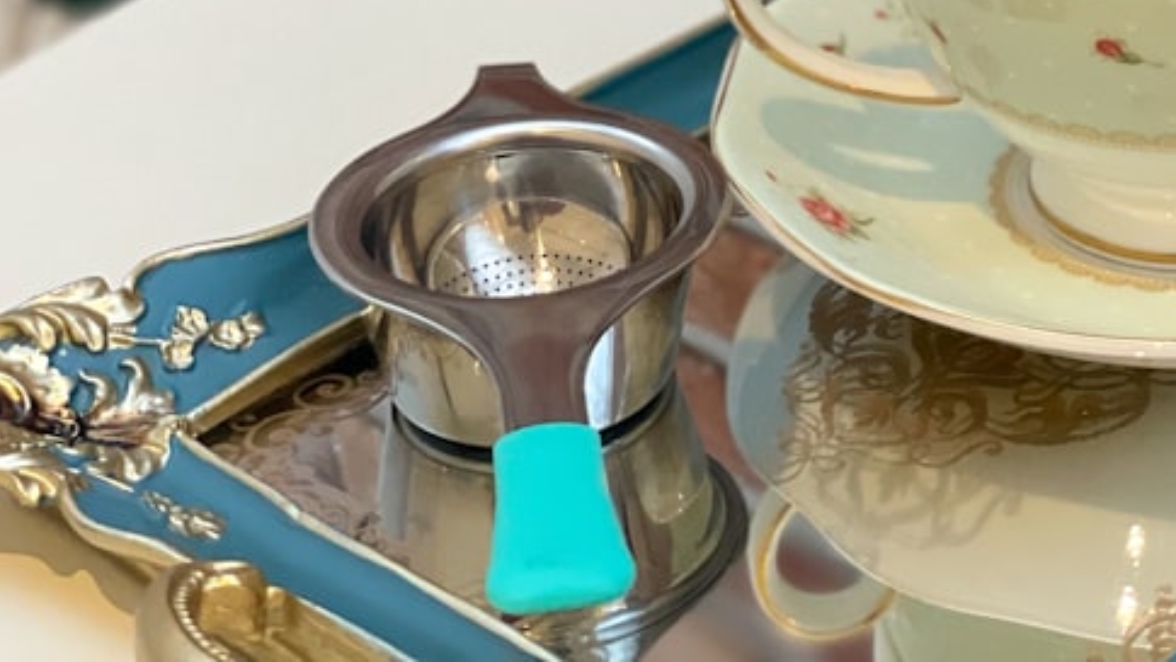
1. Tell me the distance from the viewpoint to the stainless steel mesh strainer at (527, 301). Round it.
around 70 centimetres
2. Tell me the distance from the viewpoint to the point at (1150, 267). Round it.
around 74 centimetres
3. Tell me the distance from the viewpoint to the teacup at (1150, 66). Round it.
around 71 centimetres
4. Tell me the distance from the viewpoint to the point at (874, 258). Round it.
around 74 centimetres
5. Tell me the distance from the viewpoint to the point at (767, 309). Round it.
around 77 centimetres
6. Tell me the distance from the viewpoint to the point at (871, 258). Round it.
around 74 centimetres
